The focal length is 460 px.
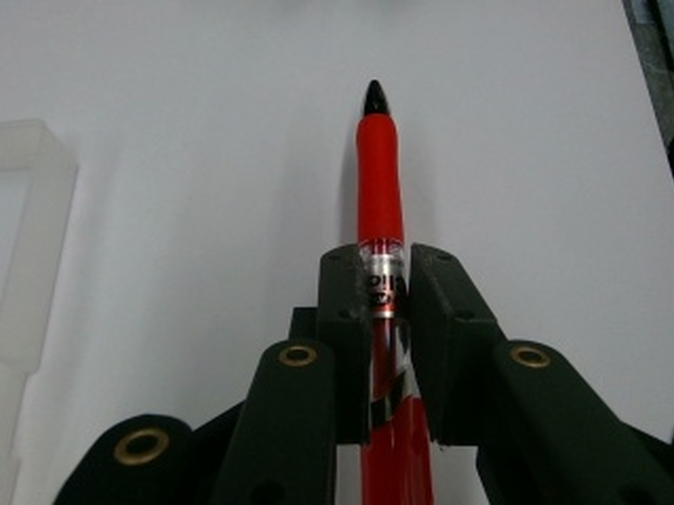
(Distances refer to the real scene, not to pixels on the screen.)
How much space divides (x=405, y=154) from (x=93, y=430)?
121 mm

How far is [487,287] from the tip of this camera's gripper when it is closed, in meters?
0.036

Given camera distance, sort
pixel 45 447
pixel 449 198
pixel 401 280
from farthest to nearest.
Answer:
pixel 449 198, pixel 45 447, pixel 401 280

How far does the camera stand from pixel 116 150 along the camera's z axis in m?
0.160

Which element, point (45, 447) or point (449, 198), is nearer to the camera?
point (45, 447)

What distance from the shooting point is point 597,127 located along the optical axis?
6.01 inches

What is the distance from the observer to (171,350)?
127mm

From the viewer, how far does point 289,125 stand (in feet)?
0.527

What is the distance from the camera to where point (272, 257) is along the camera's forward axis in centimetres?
13.8

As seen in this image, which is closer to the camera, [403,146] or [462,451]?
[462,451]

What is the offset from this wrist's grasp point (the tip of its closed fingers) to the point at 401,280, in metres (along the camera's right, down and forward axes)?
(0.001, -0.002, -0.022)

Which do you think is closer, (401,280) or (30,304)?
(401,280)

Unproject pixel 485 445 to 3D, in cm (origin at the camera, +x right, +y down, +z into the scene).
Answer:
(2.5, 3.2, 7.5)

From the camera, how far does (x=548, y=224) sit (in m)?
0.138

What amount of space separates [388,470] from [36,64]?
0.654 feet

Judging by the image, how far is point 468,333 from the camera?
7.2 centimetres

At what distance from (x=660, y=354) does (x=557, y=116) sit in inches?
3.28

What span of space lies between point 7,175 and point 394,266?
14.4 centimetres

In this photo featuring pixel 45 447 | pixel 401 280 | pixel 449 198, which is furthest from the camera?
pixel 449 198

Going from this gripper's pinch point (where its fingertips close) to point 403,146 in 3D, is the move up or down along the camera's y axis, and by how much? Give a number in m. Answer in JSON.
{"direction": "up", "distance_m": 0.043}

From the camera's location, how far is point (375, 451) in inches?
3.30

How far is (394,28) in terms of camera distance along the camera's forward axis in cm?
17.9

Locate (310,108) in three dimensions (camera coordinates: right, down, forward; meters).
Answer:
(-0.009, -0.052, 0.164)

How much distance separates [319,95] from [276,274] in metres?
0.071

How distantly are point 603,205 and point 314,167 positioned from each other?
0.301 ft

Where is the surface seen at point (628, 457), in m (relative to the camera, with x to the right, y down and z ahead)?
(0.033, 0.023, 0.050)

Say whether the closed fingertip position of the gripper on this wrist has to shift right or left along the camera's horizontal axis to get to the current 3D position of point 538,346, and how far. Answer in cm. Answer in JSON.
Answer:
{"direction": "right", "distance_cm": 2.0}
